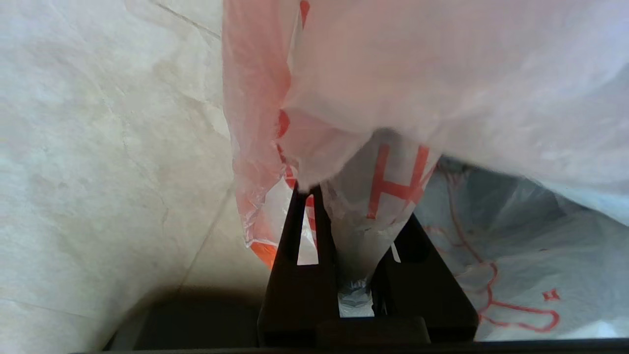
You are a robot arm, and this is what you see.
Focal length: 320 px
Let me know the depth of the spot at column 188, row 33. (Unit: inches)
That's 13.0 in.
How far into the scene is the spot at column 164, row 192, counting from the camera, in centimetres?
Depth: 44.6 cm.
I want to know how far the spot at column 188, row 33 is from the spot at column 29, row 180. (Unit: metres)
I'd say 0.310 m.
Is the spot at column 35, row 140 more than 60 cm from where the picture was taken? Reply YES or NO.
NO
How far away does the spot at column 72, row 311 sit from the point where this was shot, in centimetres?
59.0 cm from the camera.
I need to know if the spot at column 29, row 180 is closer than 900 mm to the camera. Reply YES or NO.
YES
